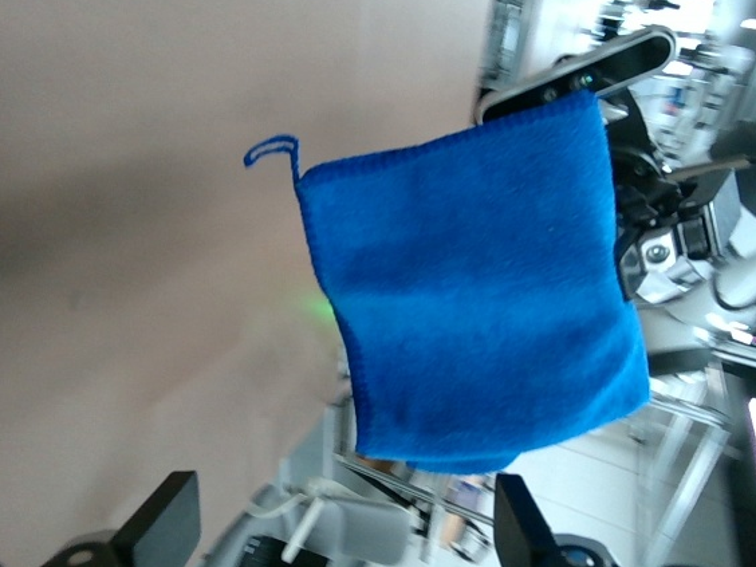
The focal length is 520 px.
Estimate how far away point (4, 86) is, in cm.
38.8
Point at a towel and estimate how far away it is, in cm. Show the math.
Location: (463, 244)
Edge pixels: (424, 145), (484, 471)
Size in the image = sqrt((484 - 424)^2 + (471 - 145)^2) = 331 px
Physical size: about 12.1 cm
Depth = focal length * physical size / size in the image = 520 * 12.1 / 331 = 19.0 cm
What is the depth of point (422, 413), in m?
0.193
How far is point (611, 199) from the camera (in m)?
0.173
